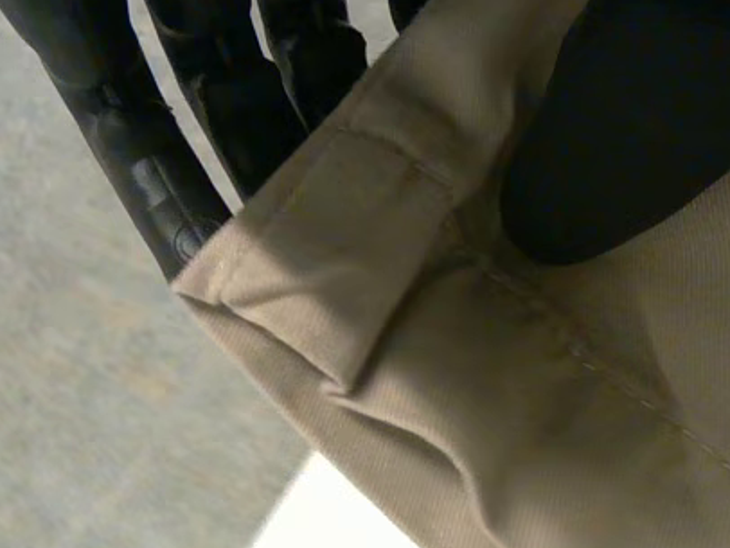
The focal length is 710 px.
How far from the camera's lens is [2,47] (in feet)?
1.760

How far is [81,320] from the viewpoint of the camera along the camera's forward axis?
0.563m

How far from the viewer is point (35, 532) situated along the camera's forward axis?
22.35 inches

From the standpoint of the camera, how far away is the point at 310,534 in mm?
504

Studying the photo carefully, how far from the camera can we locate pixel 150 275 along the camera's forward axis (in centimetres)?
57.1

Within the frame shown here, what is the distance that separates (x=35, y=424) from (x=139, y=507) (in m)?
0.107

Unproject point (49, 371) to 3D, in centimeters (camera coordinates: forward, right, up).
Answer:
(56.1, -24.7, -7.7)

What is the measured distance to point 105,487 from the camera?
1.893 ft

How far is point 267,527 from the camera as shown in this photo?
1.954 feet

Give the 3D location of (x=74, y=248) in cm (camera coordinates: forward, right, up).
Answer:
(55.8, -22.5, 1.9)

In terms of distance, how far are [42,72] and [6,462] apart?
30.2cm

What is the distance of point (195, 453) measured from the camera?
591 mm

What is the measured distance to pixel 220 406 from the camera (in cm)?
59.3

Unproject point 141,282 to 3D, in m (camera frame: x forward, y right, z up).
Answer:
(0.571, -0.178, -0.008)
